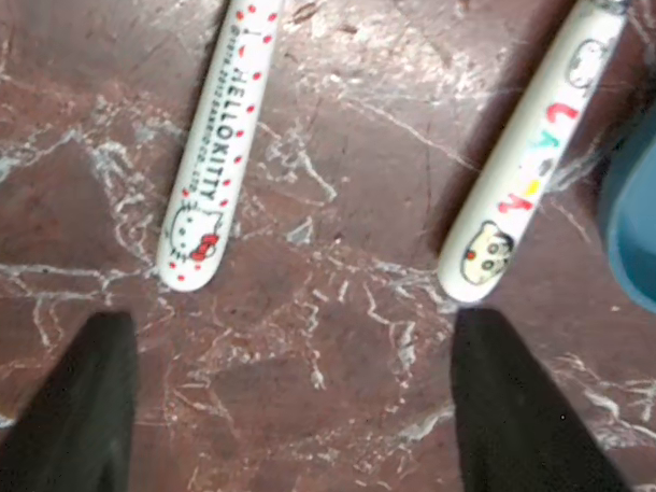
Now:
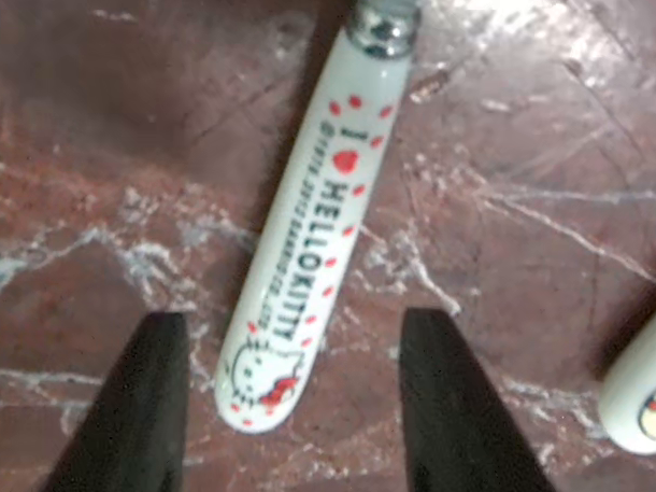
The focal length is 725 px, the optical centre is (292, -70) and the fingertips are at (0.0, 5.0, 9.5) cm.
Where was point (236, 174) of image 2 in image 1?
[175, 82]
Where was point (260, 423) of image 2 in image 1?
[191, 279]
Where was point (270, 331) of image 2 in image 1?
[198, 193]
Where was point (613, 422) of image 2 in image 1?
[447, 279]
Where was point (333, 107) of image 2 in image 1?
[239, 14]
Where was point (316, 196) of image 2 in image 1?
[229, 80]
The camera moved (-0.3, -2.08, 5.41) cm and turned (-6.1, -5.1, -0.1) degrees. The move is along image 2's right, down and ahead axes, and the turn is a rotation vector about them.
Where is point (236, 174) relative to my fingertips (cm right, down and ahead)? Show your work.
Same point in image 1: (175, 82)
Lens distortion: small
With the camera's turn undone = (175, 82) rotated by (6.1, 5.1, 0.1) degrees = (242, 2)
Shift in y = 2 − 174 = -172 px
Pixels from centre = 2 − (-70) = 72 px
Depth = (focal length × move down − pixels from centre × move ahead) ÷ shift = (725 × (-2.08) − 72 × 5.41) ÷ (-172) = (-1508 − 389.52) ÷ (-172) = -1897.52 ÷ (-172) = 11.0 cm
Right of the camera ≈ -0.9 cm
Down from the camera ≈ 3.5 cm
Offset = (right, down, depth) − fingertips = (-0.9, 3.5, 11.0) − (0.0, 5.0, 9.5) = (-0.9, -1.5, 1.5) cm
If I closed now, would that point be between the fingertips? no
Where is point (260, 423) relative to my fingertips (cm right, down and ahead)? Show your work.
Same point in image 1: (191, 279)
Lens distortion: small
With the camera's turn undone = (191, 279) rotated by (6.1, 5.1, 0.1) degrees = (259, 186)
Shift in y = 186 − 423 = -237 px
Pixels from centre = 186 − (-70) = 256 px
Depth = (focal length × move down − pixels from centre × move ahead) ÷ shift = (725 × (-2.08) − 256 × 5.41) ÷ (-237) = (-1508 − 1384.96) ÷ (-237) = -2892.96 ÷ (-237) = 12.2 cm
Right of the camera ≈ -0.5 cm
Down from the camera ≈ 7.8 cm
Offset = (right, down, depth) − fingertips = (-0.5, 7.8, 12.2) − (0.0, 5.0, 9.5) = (-0.5, 2.8, 2.7) cm
If I closed now, would that point be between the fingertips? no
